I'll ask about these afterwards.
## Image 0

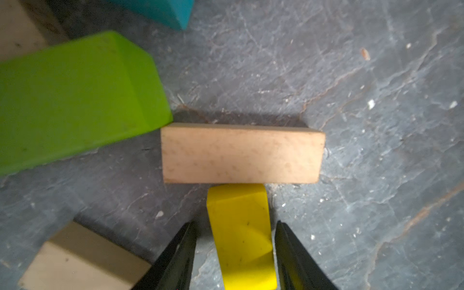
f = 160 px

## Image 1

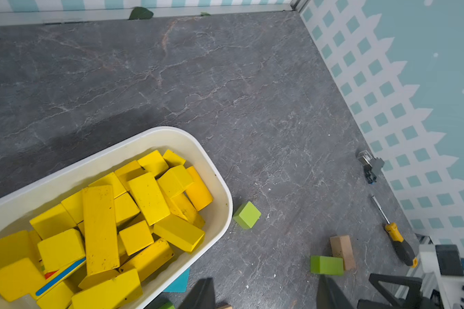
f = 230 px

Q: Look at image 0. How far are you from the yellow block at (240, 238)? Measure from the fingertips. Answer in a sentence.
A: The gap between the jaw tips and the yellow block at (240, 238) is about 0.7 inches.
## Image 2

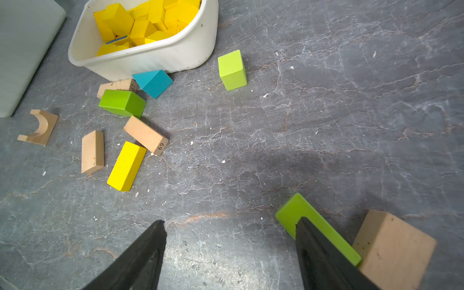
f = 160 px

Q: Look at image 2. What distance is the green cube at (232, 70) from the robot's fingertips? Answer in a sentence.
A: Measured from the fingertips, the green cube at (232, 70) is 6.5 inches away.
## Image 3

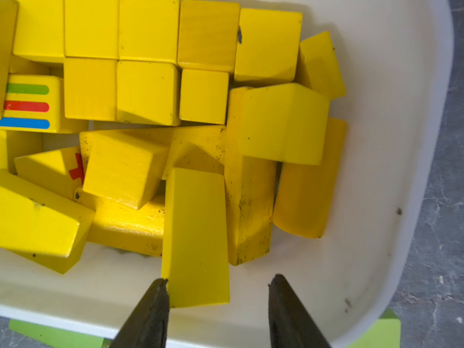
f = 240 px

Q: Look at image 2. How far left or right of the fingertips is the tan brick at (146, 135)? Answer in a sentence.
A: Taken left-right from the claw, the tan brick at (146, 135) is located 4.6 inches left.
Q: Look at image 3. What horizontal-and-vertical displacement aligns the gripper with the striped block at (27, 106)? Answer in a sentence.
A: In its own frame, the gripper should go toward the striped block at (27, 106) by 4.1 inches left and 2.2 inches up.
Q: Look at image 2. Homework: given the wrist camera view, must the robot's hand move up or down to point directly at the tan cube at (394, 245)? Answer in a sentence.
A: For pointing at the tan cube at (394, 245), the required shift in the wrist image is down.
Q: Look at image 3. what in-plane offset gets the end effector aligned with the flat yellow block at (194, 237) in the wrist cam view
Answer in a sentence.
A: Before approaching the flat yellow block at (194, 237), the arm must first move 0.4 inches left and 0.5 inches up.
